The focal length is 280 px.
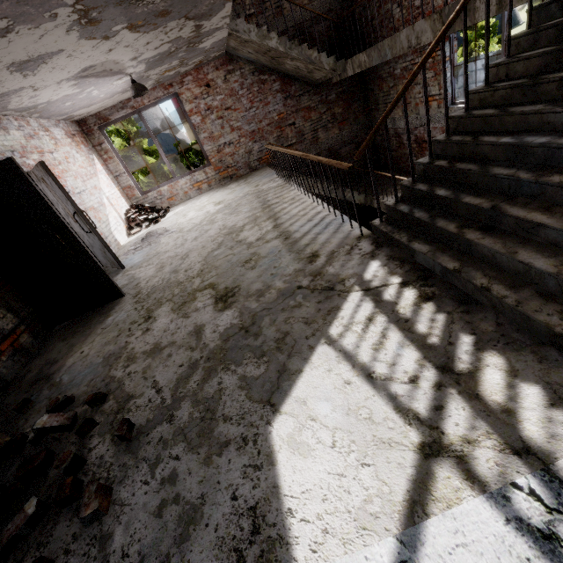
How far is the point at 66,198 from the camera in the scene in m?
4.94

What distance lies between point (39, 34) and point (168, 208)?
21.1 ft

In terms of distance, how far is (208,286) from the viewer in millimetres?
3633

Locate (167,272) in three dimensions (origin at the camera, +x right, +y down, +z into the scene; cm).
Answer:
(-187, -15, 462)

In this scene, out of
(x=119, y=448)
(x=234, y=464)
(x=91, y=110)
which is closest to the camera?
(x=234, y=464)

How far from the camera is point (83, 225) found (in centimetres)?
538

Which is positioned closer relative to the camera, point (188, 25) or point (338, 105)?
point (188, 25)

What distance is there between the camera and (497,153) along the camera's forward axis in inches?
88.3

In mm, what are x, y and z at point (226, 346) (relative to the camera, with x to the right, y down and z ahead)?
(-491, 577, 2512)

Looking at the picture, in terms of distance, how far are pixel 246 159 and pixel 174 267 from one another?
6310 millimetres

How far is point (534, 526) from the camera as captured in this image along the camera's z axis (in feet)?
3.37

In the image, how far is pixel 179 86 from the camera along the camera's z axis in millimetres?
8297

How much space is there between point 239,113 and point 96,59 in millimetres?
4841

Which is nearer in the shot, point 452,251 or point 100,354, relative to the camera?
point 452,251

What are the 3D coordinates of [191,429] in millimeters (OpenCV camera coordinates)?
(-614, 1009, 1917)

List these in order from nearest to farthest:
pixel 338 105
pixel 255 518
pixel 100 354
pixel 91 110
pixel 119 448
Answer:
pixel 255 518 < pixel 119 448 < pixel 100 354 < pixel 91 110 < pixel 338 105

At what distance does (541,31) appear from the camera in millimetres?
2311

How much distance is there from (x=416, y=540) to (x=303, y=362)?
3.59ft

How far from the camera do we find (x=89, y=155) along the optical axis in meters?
8.02

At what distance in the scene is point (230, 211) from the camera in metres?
6.39

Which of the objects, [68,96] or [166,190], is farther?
[166,190]

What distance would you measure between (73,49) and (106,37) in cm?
49

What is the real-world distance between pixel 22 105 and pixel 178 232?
11.5ft
